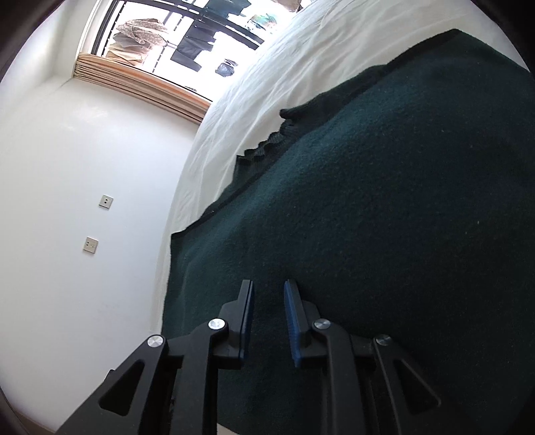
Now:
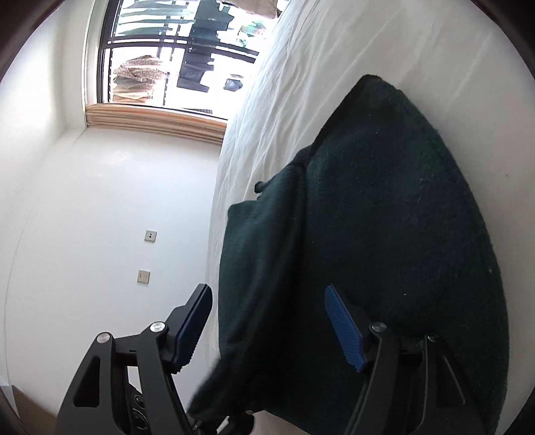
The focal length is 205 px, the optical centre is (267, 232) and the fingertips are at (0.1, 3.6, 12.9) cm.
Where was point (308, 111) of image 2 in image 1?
[365, 52]
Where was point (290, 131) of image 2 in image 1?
[335, 68]
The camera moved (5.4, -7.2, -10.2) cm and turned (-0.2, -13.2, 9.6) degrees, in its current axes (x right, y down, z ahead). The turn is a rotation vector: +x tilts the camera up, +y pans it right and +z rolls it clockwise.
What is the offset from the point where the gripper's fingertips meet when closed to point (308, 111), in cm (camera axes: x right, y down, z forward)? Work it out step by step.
In image 1: (365, 52)
Lens distortion: too large to triangulate
Depth by eye ≈ 21.7 cm
Right of the camera ≈ 5.1 cm
Down from the camera ≈ -14.8 cm
Offset = (right, down, depth) − fingertips = (5.1, -14.8, 21.7) − (0.1, 3.6, 12.9) = (5.0, -18.4, 8.8) cm
Between the fingers? no
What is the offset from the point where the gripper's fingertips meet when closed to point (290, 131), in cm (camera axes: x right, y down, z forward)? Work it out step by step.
In image 1: (335, 68)
Lens distortion: too large to triangulate
Depth by eye ≈ 25.5 cm
Right of the camera ≈ 3.2 cm
Down from the camera ≈ -13.9 cm
Offset = (right, down, depth) − fingertips = (3.2, -13.9, 25.5) − (0.1, 3.6, 12.9) = (3.1, -17.5, 12.6) cm
Between the fingers? no
